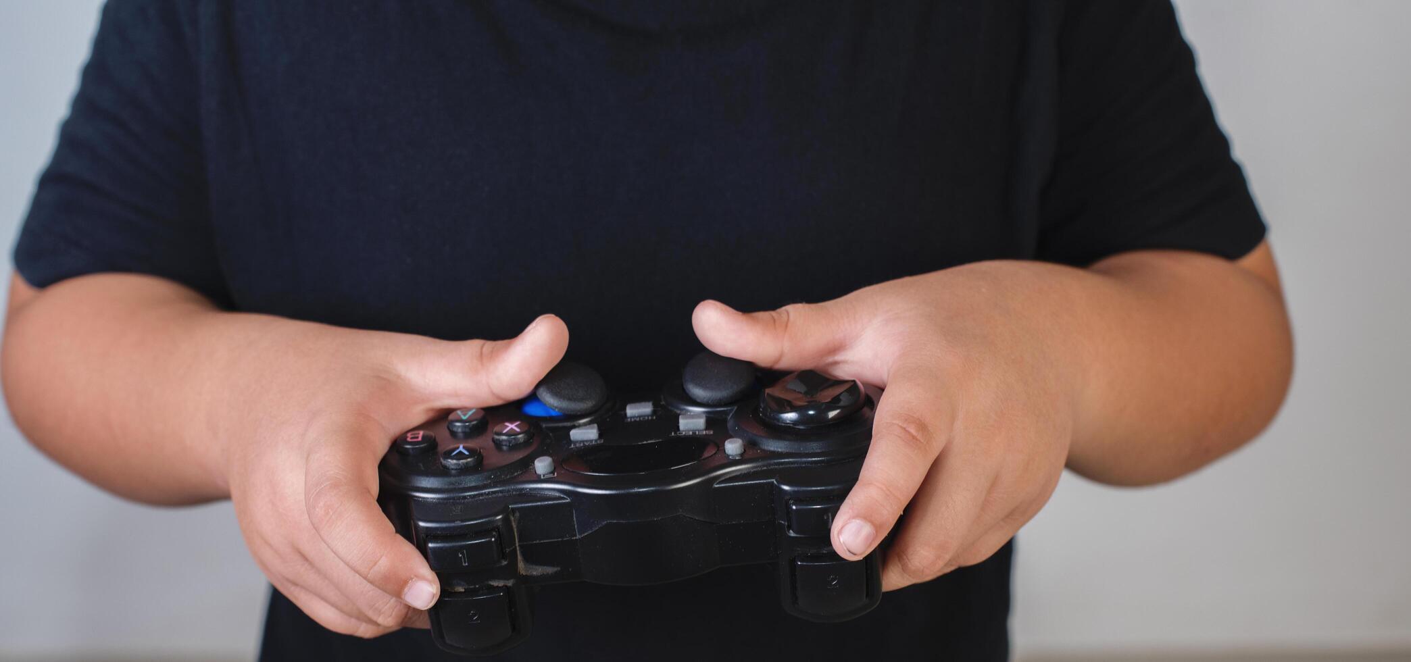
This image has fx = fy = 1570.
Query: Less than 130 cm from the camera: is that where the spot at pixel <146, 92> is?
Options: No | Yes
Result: Yes
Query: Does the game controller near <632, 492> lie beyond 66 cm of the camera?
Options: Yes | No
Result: No
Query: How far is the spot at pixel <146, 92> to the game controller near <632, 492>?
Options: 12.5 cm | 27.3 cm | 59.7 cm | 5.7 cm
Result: 27.3 cm
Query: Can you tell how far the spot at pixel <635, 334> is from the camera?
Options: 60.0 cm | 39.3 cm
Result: 60.0 cm
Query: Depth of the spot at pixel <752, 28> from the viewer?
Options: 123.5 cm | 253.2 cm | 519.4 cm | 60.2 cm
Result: 60.2 cm
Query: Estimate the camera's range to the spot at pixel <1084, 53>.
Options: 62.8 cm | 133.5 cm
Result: 62.8 cm
